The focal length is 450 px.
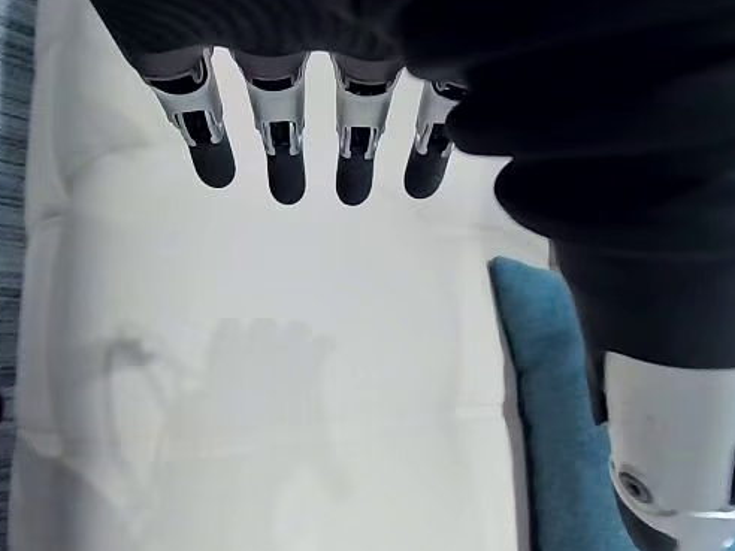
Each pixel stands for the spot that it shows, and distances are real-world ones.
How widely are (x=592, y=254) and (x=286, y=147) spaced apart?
120 mm

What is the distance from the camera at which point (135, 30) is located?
0.09 metres

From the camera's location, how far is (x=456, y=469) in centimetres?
43.6

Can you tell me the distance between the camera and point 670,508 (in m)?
0.09

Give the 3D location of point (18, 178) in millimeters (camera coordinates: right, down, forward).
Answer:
(-524, -147, 685)

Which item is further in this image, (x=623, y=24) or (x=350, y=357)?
(x=350, y=357)

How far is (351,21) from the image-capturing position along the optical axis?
0.07 metres

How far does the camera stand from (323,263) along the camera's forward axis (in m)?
0.40

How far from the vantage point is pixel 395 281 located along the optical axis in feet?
1.46

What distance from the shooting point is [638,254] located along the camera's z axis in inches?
2.65

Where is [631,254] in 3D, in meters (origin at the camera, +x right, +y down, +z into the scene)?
(0.039, -0.003, 0.067)

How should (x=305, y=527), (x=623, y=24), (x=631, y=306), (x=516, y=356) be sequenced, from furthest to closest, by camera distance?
(x=516, y=356) > (x=305, y=527) > (x=631, y=306) > (x=623, y=24)

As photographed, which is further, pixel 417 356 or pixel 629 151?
pixel 417 356

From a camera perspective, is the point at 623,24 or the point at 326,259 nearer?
the point at 623,24

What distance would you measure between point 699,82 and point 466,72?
2.8 centimetres

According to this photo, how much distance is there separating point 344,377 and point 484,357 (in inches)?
6.94

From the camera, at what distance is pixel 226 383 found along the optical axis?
0.34 metres

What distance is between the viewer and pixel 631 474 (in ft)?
0.30

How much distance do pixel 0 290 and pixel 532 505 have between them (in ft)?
2.46

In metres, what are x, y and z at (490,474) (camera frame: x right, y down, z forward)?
(0.123, 0.197, 0.456)

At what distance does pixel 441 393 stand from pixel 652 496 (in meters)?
0.37

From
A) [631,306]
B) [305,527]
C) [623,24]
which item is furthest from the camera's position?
[305,527]

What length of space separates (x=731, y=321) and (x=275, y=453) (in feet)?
1.10
